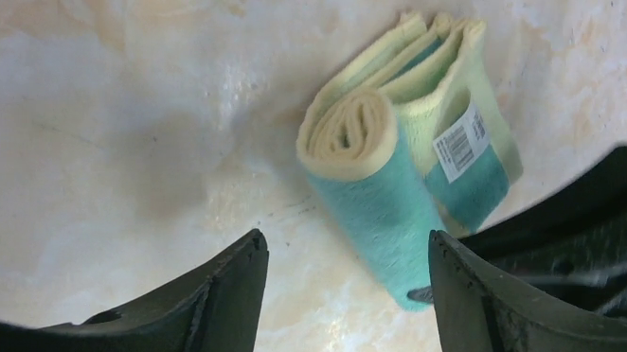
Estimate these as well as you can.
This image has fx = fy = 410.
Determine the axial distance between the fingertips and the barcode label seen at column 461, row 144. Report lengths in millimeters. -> 76 millimeters
